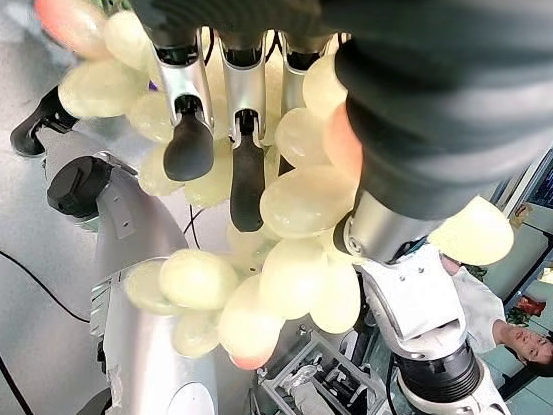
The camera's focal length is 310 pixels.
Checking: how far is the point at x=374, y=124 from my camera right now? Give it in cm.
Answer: 6.5 centimetres
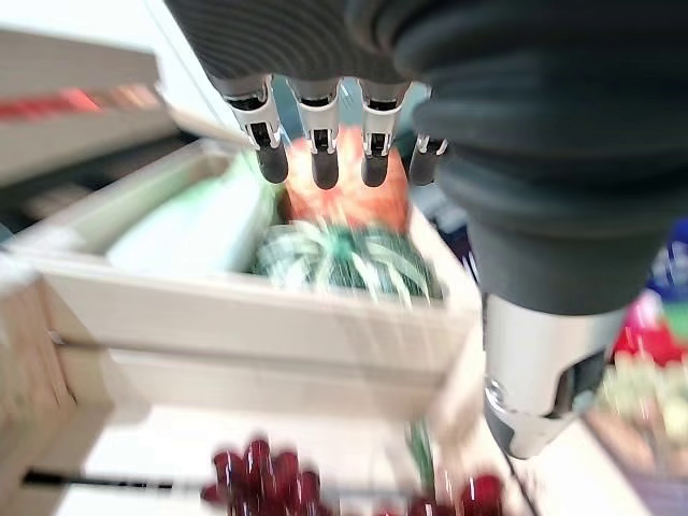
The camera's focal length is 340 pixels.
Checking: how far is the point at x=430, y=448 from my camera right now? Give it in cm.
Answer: 30.9 centimetres
